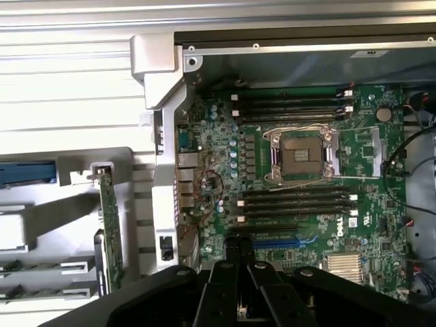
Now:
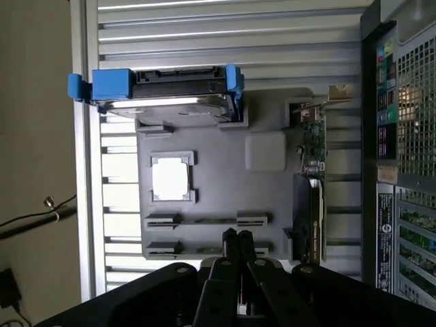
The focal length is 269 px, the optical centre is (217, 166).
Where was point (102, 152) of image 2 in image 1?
out of view
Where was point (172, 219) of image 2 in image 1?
[2, 268]
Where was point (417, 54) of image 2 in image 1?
hidden
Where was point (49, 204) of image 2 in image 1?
out of view
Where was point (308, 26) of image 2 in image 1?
[125, 94]
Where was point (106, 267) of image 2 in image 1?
out of view
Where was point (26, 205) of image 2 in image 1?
out of view
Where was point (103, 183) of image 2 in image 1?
out of view
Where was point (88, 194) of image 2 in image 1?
out of view
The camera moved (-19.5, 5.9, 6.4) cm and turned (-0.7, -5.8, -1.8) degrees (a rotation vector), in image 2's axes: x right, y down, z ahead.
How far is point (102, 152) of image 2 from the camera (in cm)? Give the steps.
Same point in image 1: out of view, so can't triangulate
Depth ≈ 35.4 cm
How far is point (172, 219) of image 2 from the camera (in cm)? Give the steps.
Same point in image 1: (2, 268)
Lens distortion: small
Without the rotation = (2, 268) rotated by (0.7, 5.8, 1.8) degrees = (41, 251)
Shift in x = 41 - 172 = -131 px
Pixels from centre = 41 - 217 = -176 px
Depth = (focal length * move right - pixels from centre * move ahead) / shift = (269 * (-19.5) - (-176) * 6.4) / (-131) = (-5245.5 - (-1126.4)) / (-131) = -4119.1 / (-131) = 31.4 cm
